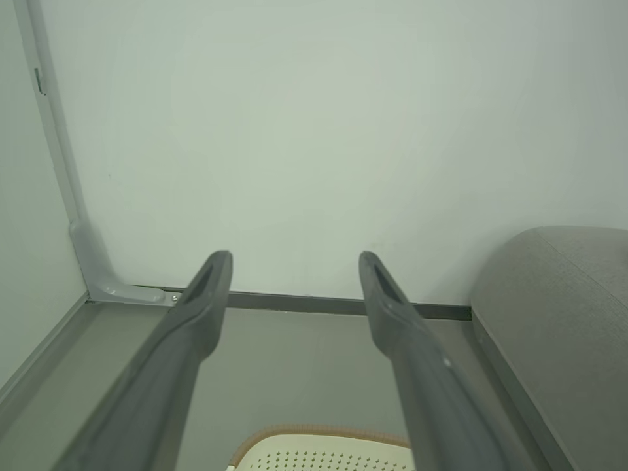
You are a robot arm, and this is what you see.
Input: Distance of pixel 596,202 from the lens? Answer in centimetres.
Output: Approx. 72.5 centimetres.
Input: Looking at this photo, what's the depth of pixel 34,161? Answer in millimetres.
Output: Approx. 509 millimetres.
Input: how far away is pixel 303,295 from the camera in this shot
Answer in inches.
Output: Approx. 31.9 inches.
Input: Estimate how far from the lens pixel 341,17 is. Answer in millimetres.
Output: Approx. 525 millimetres.
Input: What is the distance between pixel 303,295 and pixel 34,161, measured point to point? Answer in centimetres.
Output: Approx. 61.5 centimetres.
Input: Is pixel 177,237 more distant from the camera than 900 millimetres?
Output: No.
